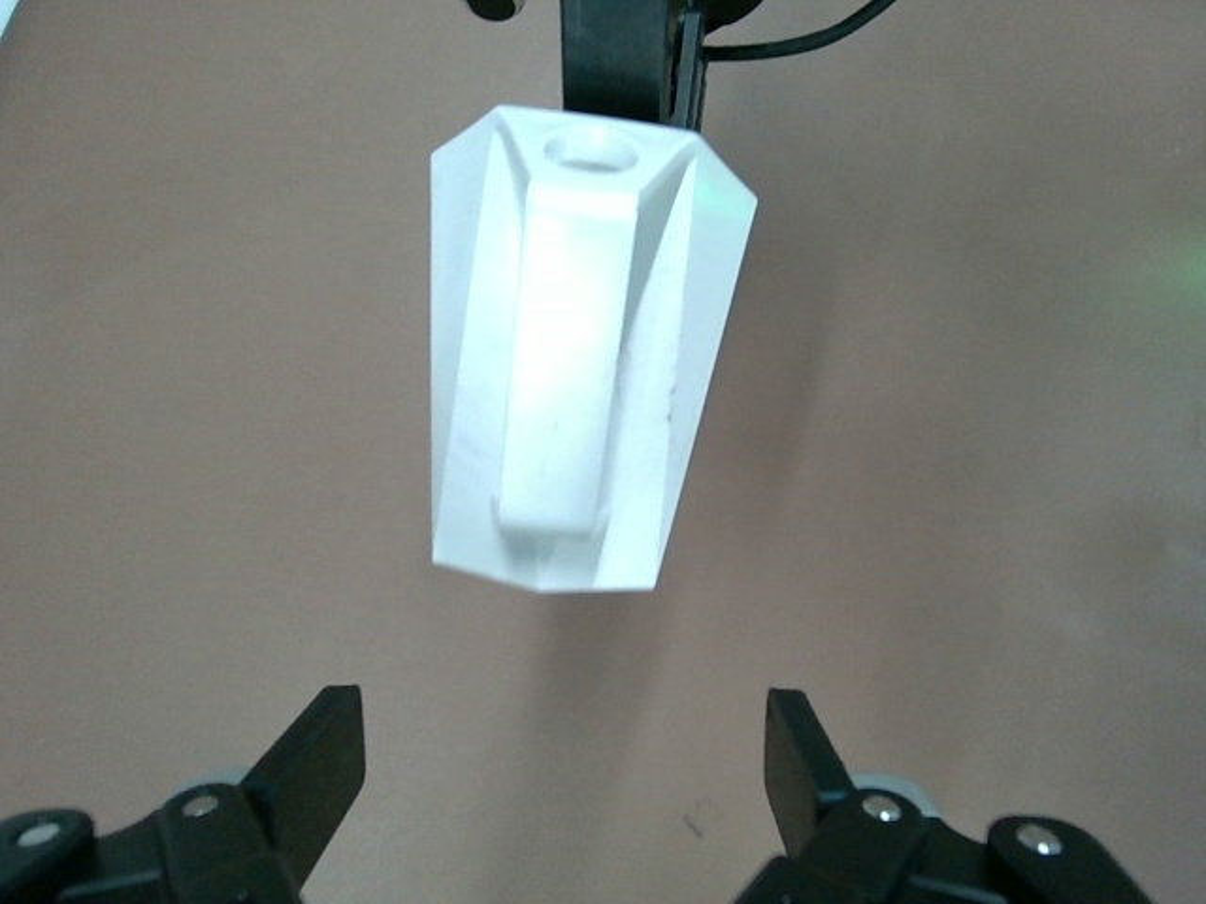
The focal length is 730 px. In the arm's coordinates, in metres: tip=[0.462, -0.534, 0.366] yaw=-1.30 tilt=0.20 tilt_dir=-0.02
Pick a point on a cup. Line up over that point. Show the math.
Cup: pixel (573, 360)
Where the gripper would land: (567, 600)
Offset right in the image ≈ 0.003 m
Offset up in the image ≈ 0.083 m
Image right, in the arm's axes = (cos(yaw), sin(yaw)) = (cos(-1.30), sin(-1.30)) = (0.267, -0.964)
Image up, in the arm's axes = (-sin(yaw), cos(yaw)) = (0.964, 0.267)
Move = offset right × image right + offset up × image up = 0.003 × (0.267, -0.964) + 0.083 × (0.964, 0.267) = (0.081, 0.019) m
New position = tip + move = (0.462, -0.534) + (0.081, 0.019) = (0.543, -0.515) m
Length of the move = √(0.081² + 0.019²) = 0.083 m
Lined up before moving (within 0.02 m)? 0.083 ≥ 0.02, so no
